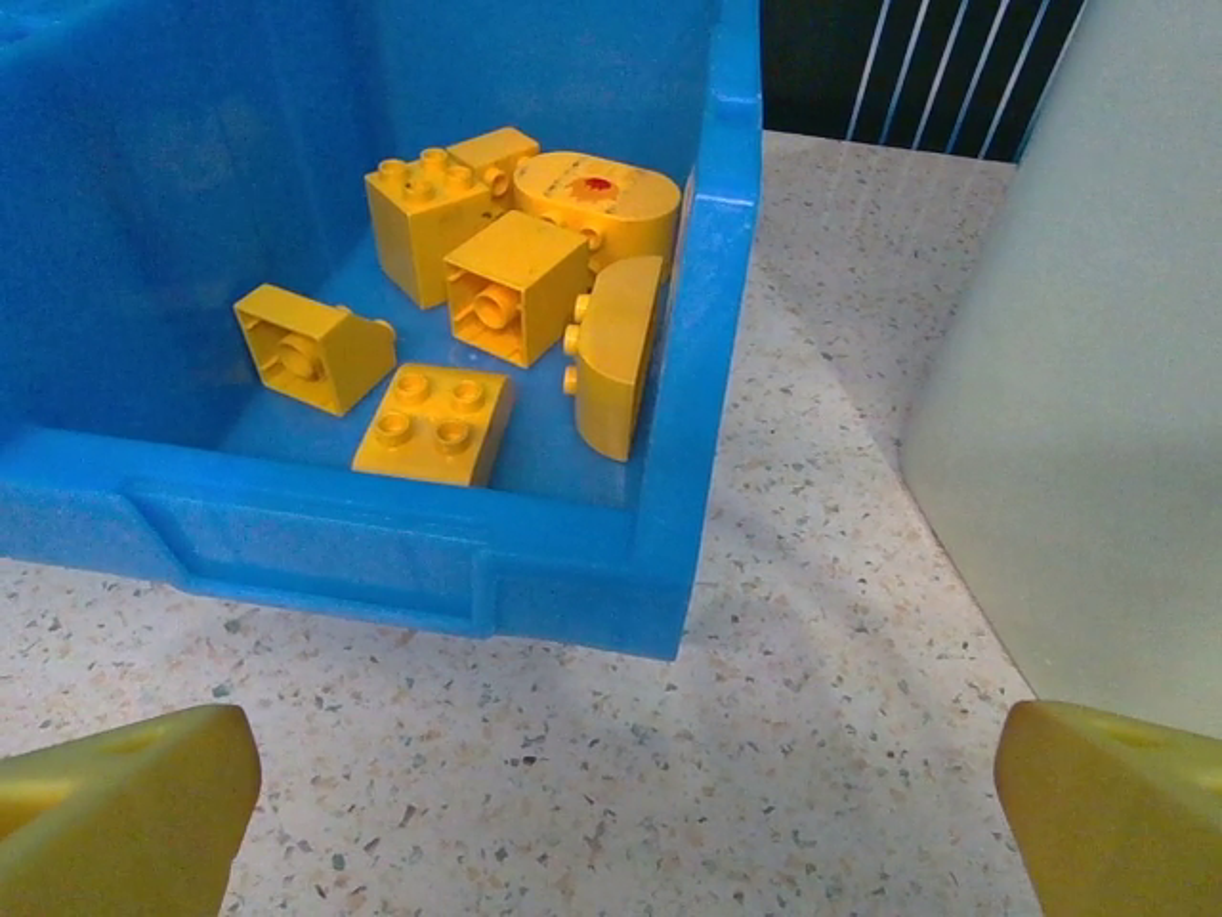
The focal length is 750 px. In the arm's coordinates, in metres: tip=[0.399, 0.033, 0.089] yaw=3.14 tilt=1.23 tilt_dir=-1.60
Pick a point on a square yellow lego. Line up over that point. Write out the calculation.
Square yellow lego: at (516, 277)
Spot straight below the gripper: (596, 907)
Gap right in the image ≈ -0.029 m
Gap up in the image ≈ 0.162 m
Image right, in the arm's axes = (cos(yaw), sin(yaw)) = (cos(3.14), sin(3.14)) = (-1.000, 0.002)
Image up, in the arm's axes = (-sin(yaw), cos(yaw)) = (-0.002, -1.000)
Move = gap right · image right + gap up · image up = -0.029 · (-1.000, 0.002) + 0.162 · (-0.002, -1.000) = (0.029, -0.162) m
New position = tip + move = (0.399, 0.033) + (0.029, -0.162) = (0.428, -0.129) m
Length of the move = √(0.029² + (-0.162)²) = 0.165 m
Lined up before the move (within 0.02 m)? 0.165 ≥ 0.02, so no
